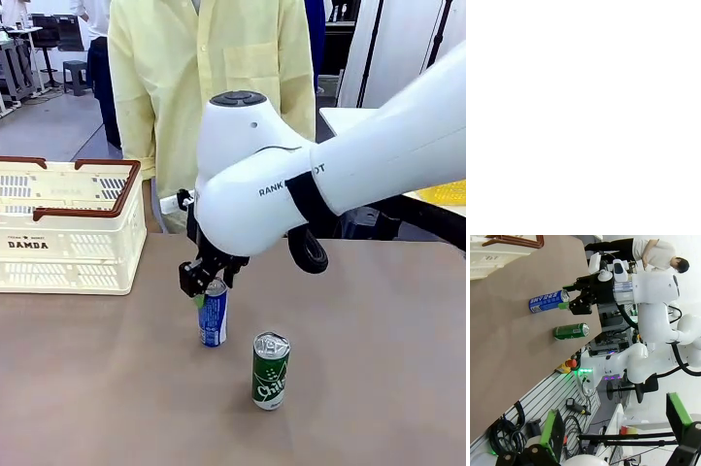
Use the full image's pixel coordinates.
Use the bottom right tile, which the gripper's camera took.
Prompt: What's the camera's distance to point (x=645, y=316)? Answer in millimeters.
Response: 547 mm

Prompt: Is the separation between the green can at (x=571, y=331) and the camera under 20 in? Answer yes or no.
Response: no

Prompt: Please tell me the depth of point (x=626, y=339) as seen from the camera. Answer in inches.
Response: 114.3 in

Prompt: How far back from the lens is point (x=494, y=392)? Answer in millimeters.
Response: 457 mm

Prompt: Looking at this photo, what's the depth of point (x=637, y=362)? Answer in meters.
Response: 0.946 m

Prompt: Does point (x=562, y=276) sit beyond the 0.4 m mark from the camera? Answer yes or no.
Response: yes

